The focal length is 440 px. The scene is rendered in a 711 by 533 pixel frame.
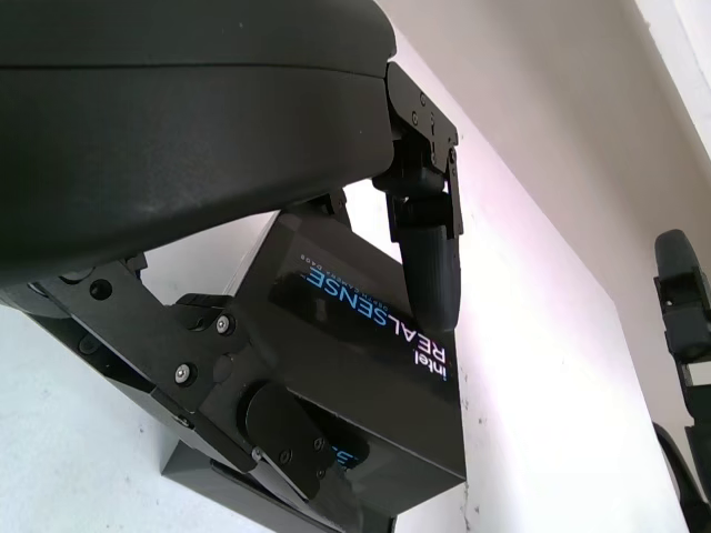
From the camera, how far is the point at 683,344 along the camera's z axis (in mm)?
260

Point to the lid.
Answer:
(367,355)

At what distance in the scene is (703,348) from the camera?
0.253 metres

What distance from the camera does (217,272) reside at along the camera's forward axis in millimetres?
194

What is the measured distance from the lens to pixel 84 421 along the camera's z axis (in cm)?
13.8

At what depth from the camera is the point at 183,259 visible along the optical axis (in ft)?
0.605
